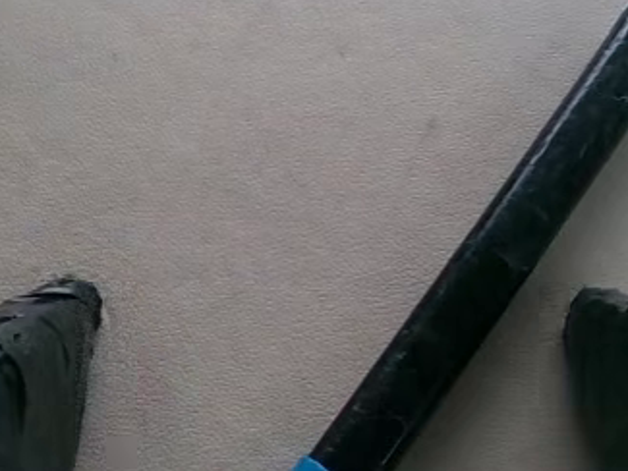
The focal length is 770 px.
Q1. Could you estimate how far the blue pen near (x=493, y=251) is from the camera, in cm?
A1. 9.3 cm, roughly.

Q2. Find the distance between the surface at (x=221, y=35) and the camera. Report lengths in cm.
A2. Looks like 11.5 cm.

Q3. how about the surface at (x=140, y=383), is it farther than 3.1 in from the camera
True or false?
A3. True

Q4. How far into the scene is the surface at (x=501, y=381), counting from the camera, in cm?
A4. About 10.3 cm.

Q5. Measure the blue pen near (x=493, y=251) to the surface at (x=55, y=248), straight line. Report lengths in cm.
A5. I'd say 5.9 cm.

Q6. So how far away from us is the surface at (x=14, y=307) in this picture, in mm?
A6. Roughly 81 mm from the viewpoint.

